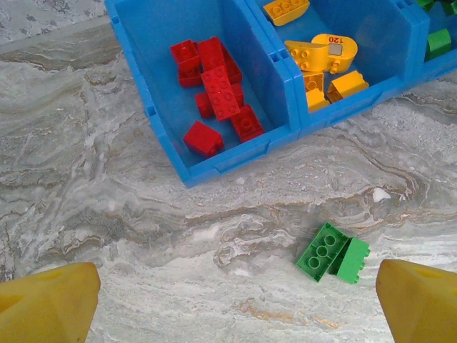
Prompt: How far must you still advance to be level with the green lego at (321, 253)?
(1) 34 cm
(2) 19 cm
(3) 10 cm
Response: 2

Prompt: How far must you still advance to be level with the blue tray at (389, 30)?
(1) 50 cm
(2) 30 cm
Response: 2

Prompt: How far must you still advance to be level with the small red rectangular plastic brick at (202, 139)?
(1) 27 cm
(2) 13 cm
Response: 1

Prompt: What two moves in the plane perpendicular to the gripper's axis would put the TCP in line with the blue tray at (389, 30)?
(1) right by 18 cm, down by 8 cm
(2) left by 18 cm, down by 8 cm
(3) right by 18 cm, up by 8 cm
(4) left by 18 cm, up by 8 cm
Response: 3

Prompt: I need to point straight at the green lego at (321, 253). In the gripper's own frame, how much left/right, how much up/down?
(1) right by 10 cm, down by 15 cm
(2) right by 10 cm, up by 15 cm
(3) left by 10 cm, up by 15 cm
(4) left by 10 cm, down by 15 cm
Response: 1

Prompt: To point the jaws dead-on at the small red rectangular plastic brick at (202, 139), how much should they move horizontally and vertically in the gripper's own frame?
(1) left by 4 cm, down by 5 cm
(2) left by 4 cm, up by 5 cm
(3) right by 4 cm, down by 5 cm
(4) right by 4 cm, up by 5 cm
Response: 1

